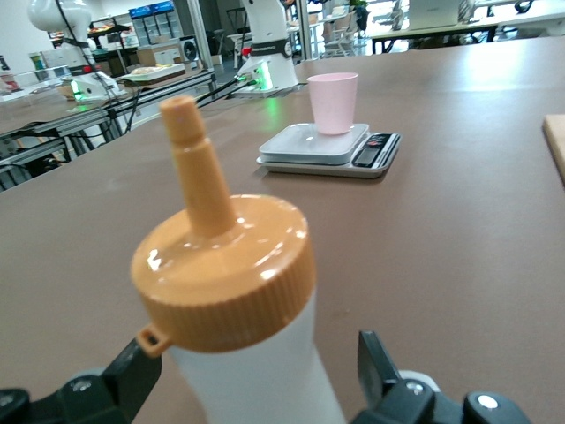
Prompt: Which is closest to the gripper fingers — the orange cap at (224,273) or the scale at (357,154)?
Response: The orange cap

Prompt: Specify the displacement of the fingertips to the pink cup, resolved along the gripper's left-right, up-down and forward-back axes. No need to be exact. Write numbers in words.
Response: Right: eighty-three millimetres; up: one hundred ninety-seven millimetres; forward: three hundred fifty-two millimetres

